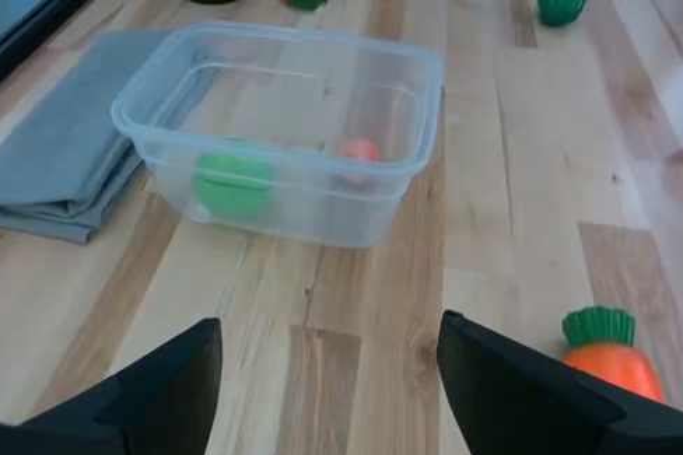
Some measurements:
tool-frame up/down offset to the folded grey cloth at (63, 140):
22 mm up
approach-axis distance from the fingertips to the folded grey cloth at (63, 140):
257 mm
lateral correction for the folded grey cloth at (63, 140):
Left
